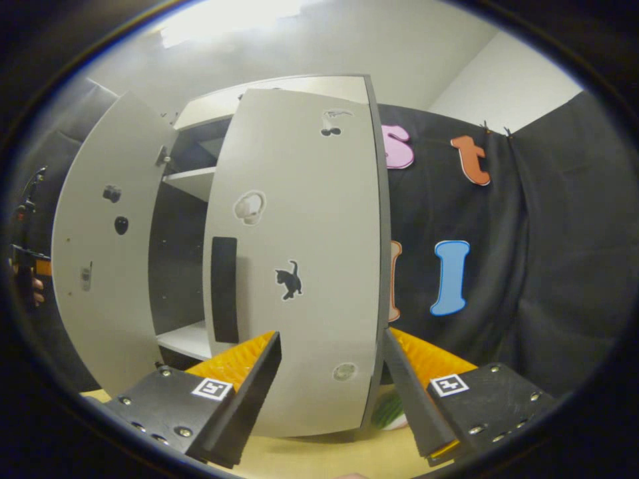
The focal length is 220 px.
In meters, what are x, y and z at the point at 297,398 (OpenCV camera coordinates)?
(-0.043, 0.320, 0.280)

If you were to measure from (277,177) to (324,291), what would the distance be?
0.20 m

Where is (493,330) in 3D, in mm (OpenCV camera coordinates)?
(771, 460, 631)

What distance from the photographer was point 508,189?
66.5 centimetres

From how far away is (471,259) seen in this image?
2.195 feet

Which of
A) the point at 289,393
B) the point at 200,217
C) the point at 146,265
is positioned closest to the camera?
the point at 289,393

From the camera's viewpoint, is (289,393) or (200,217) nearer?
(289,393)

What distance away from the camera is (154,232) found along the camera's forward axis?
403 millimetres

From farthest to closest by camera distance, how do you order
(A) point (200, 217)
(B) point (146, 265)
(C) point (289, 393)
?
(A) point (200, 217), (B) point (146, 265), (C) point (289, 393)

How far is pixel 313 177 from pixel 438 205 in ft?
1.91

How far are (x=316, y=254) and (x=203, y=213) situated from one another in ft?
1.66

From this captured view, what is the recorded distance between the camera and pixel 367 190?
329 millimetres

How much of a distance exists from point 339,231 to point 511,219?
875 millimetres

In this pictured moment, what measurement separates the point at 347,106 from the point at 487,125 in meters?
1.11

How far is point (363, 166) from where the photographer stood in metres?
0.33

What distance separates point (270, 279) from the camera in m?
0.29

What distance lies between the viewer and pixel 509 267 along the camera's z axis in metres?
0.64

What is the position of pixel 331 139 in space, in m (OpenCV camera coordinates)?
(0.018, -0.193, 0.326)

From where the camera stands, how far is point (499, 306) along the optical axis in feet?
2.09

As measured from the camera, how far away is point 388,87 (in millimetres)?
1564

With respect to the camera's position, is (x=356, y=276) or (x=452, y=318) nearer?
(x=356, y=276)

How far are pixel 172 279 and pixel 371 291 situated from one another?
50.5cm

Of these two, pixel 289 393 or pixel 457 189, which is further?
pixel 457 189
